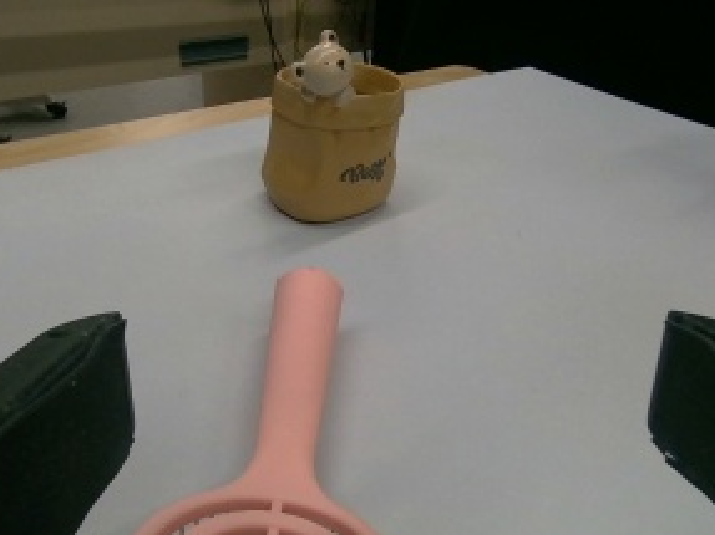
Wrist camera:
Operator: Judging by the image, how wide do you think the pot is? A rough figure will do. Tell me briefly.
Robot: roughly 74 mm
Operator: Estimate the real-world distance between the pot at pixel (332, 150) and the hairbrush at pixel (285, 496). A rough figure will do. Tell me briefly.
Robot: ~202 mm
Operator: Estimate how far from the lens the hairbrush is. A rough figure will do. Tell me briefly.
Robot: About 161 mm from the camera.
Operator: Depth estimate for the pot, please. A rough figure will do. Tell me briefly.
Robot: The depth is 304 mm.
